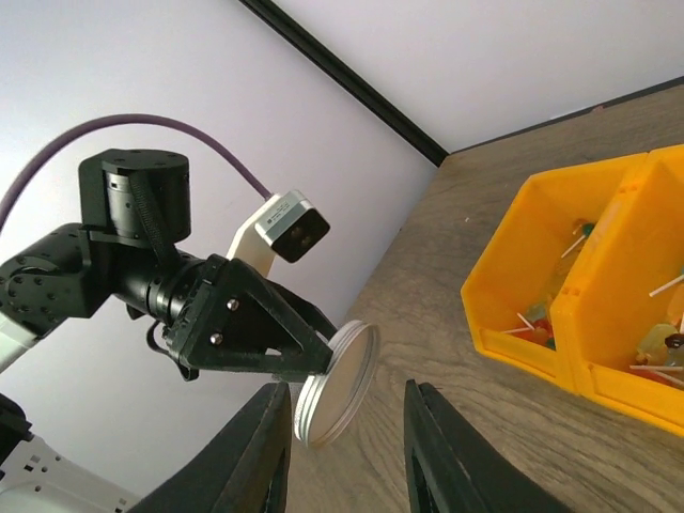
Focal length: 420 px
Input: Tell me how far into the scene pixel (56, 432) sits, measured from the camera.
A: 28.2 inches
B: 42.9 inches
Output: A: 28.2 inches
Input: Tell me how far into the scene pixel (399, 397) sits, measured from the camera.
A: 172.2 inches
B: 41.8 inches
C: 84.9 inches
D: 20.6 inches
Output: D: 20.6 inches
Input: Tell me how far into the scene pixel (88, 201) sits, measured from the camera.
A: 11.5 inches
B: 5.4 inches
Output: A: 11.5 inches
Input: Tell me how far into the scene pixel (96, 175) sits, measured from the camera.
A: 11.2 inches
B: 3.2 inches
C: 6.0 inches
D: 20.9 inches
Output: A: 11.2 inches
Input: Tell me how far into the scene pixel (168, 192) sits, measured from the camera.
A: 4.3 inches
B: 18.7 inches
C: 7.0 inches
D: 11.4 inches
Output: D: 11.4 inches
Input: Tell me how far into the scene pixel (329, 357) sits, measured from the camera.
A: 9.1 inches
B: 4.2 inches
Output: A: 9.1 inches
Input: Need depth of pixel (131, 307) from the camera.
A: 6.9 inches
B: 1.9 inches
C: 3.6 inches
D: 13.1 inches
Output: D: 13.1 inches
